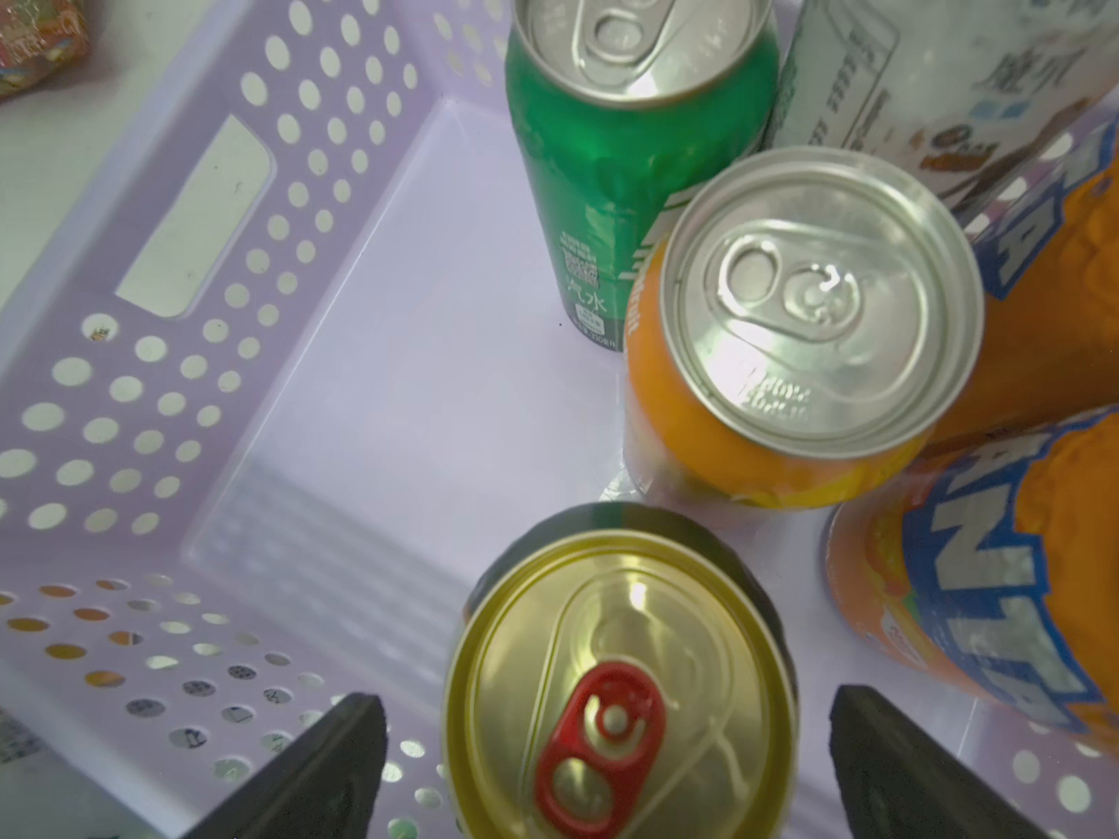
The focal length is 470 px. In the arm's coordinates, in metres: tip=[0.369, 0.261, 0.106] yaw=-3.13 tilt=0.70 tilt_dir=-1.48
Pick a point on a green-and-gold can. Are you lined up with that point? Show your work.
Green-and-gold can: at (624, 697)
Going straight down, the gripper lands at: (582, 706)
Gap right in the image ≈ 0.008 m
Gap up in the image ≈ 0.007 m
Image right, in the arm's axes = (cos(yaw), sin(yaw)) = (cos(-3.13), sin(-3.13)) = (-1.000, -0.012)
Image up, in the arm's axes = (-sin(yaw), cos(yaw)) = (0.012, -1.000)
Move = gap right × image right + gap up × image up = 0.008 × (-1.000, -0.012) + 0.007 × (0.012, -1.000) = (-0.008, -0.007) m
Target = tip + move = (0.369, 0.261) + (-0.008, -0.007) = (0.361, 0.254) m
Length of the move = √((-0.008)² + (-0.007)²) = 0.011 m
Lined up (within 0.02 m)? 0.011 < 0.02, so yes
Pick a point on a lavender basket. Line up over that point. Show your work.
Lavender basket: at (213, 484)
Going straight down, the gripper lands at: (582, 706)
Gap right in the image ≈ -0.169 m
Gap up in the image ≈ 0.056 m
Image right, in the arm's axes = (cos(yaw), sin(yaw)) = (cos(-3.13), sin(-3.13)) = (-1.000, -0.012)
Image up, in the arm's axes = (-sin(yaw), cos(yaw)) = (0.012, -1.000)
Move = gap right × image right + gap up × image up = -0.169 × (-1.000, -0.012) + 0.056 × (0.012, -1.000) = (0.170, -0.054) m
Target = tip + move = (0.369, 0.261) + (0.170, -0.054) = (0.539, 0.207) m
Length of the move = √(0.170² + (-0.054)²) = 0.178 m
Lined up before moving (within 0.02 m)? 0.178 ≥ 0.02, so no
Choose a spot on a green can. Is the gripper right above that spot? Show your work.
Green can: at (638, 82)
Going straight down, the gripper lands at: (582, 706)
Gap right in the image ≈ 0.012 m
Gap up in the image ≈ 0.114 m
Image right, in the arm's axes = (cos(yaw), sin(yaw)) = (cos(-3.13), sin(-3.13)) = (-1.000, -0.012)
Image up, in the arm's axes = (-sin(yaw), cos(yaw)) = (0.012, -1.000)
Move = gap right × image right + gap up × image up = 0.012 × (-1.000, -0.012) + 0.114 × (0.012, -1.000) = (-0.011, -0.114) m
Target = tip + move = (0.369, 0.261) + (-0.011, -0.114) = (0.358, 0.147) m
Length of the move = √((-0.011)² + (-0.114)²) = 0.115 m
Lined up (within 0.02 m)? 0.115 ≥ 0.02, so no
